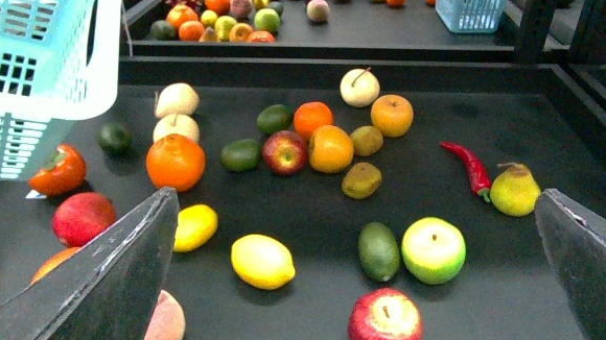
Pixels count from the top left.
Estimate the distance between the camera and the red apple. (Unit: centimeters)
45.2 cm.

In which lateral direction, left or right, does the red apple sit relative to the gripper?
Right.

